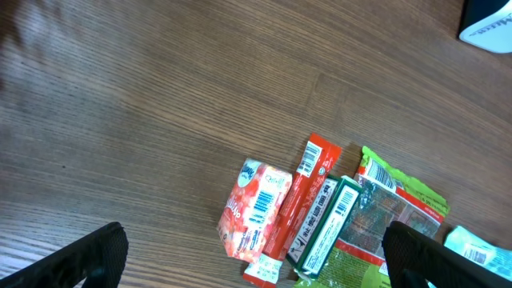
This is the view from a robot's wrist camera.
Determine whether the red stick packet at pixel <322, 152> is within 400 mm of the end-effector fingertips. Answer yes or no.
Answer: Yes.
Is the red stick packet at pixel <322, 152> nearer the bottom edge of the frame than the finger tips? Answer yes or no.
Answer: No.
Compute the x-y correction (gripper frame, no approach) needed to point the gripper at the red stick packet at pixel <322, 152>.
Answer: Right by 65 mm and down by 46 mm.
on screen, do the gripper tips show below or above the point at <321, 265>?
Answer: Above.
